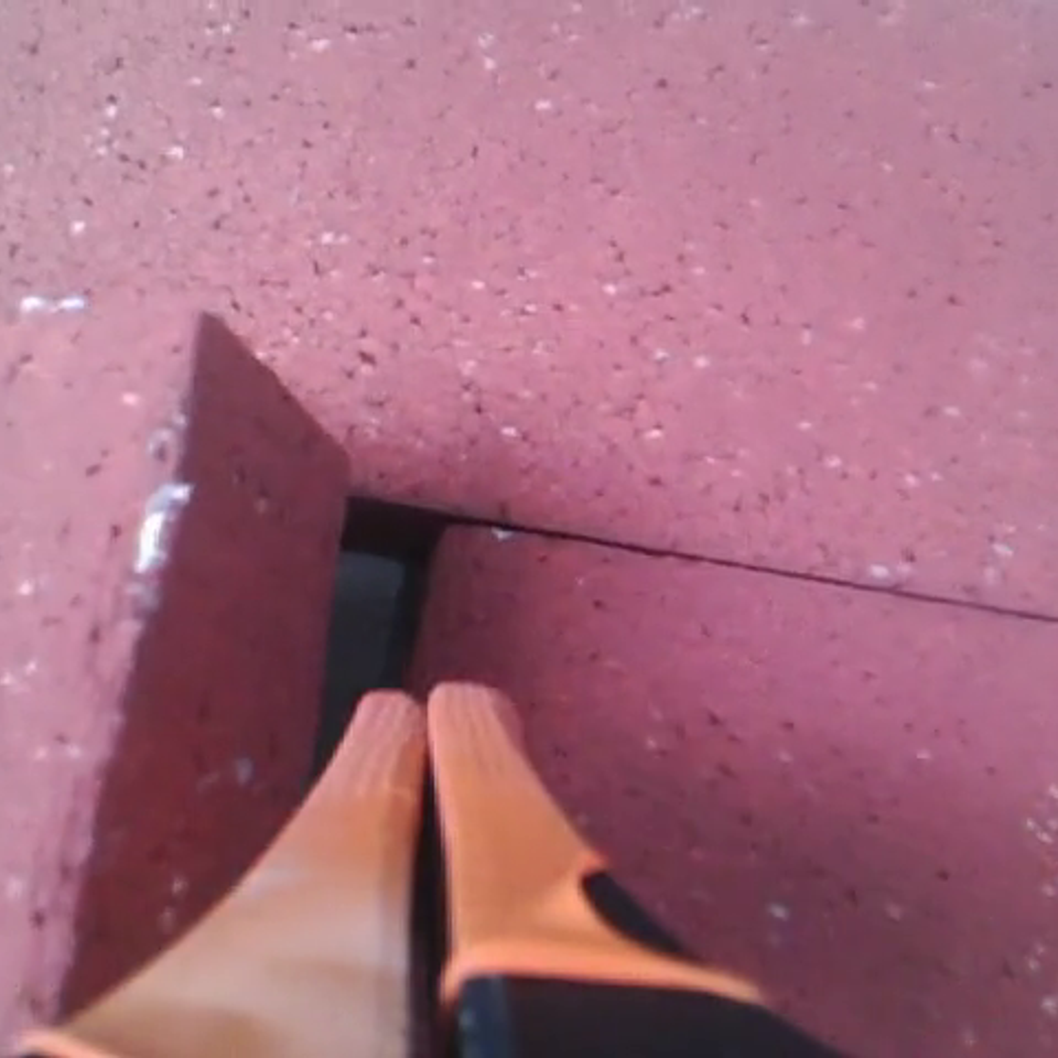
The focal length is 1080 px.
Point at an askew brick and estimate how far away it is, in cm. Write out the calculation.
Position in the image: (23, 737)
Endpoints: (40, 316), (40, 1017)
Size in the image = 1017 - 316 = 701 px
True size ≈ 6.9 cm
Distance = focal length · true size / size in the image = 1080 · 6.9 / 701 = 10.6 cm
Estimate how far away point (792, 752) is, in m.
0.164
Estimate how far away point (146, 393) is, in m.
0.114
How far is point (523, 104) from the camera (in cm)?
19.3
